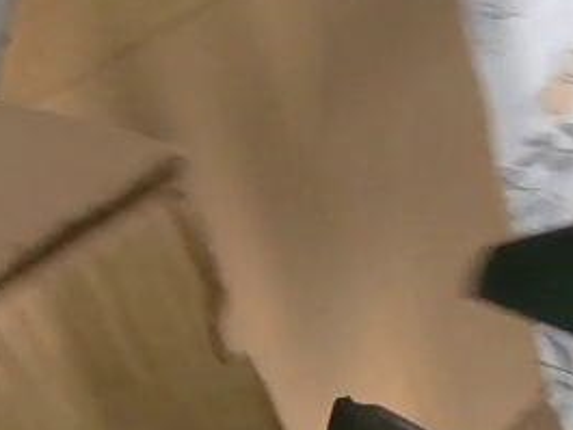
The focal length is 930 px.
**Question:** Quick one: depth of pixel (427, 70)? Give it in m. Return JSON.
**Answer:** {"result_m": 0.277}

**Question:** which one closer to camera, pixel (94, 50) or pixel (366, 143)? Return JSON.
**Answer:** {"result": "pixel (94, 50)"}

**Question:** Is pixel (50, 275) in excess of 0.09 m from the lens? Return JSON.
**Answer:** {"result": true}

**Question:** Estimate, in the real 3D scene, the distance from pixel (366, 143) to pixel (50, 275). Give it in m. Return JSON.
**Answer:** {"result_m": 0.155}

